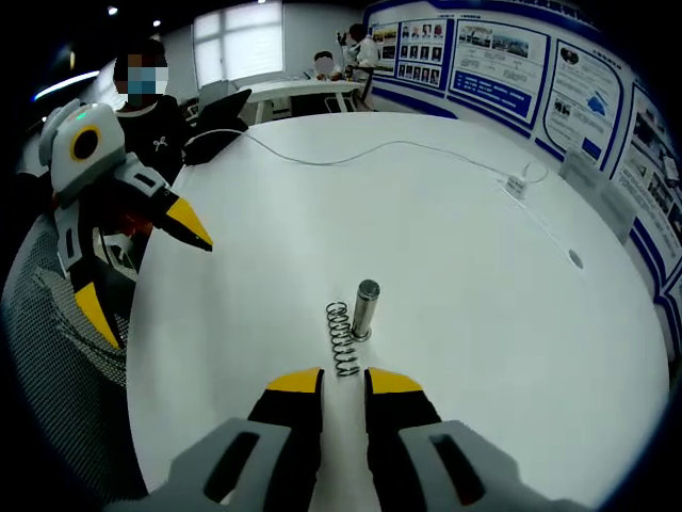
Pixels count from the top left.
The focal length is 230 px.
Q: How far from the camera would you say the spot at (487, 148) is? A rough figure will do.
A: 19 in
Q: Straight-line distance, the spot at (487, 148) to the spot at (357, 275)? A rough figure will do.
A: 24 in
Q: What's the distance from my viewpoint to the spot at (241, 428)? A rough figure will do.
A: 2 in
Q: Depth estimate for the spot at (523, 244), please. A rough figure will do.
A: 9 in
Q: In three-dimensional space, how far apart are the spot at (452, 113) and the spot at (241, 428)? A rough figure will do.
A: 118 in
